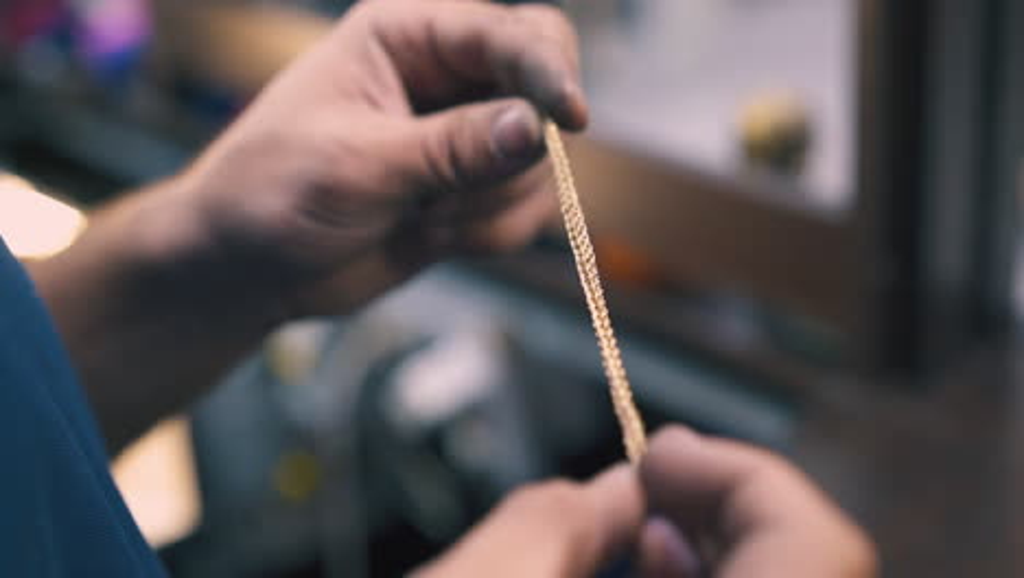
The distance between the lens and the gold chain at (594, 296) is 53 cm.
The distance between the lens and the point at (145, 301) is 70 cm.
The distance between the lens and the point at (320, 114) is 66 cm.
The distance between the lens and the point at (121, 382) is 71 cm.
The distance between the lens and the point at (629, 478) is 60 cm.
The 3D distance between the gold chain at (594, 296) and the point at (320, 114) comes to 16 cm.
